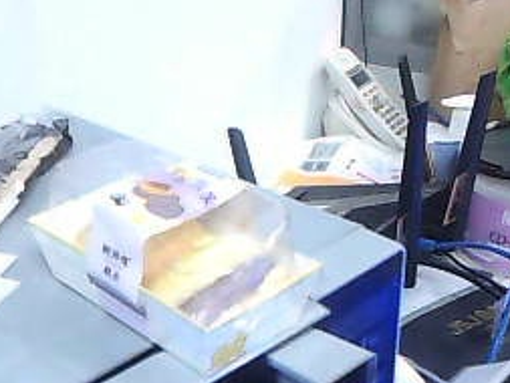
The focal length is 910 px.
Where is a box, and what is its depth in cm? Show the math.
Position in the image: (138, 228)
Endpoints: (145, 176), (227, 365)
Apparent span = sqrt((227 - 145)^2 + (365 - 176)^2) = 206 px
Physical span: about 9.9 cm
Distance from the camera = focal length * physical span / apparent span = 910 * 9.9 / 206 = 43.7 cm
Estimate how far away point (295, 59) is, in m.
1.15
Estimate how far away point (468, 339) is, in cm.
80.8
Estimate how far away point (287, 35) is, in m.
1.12
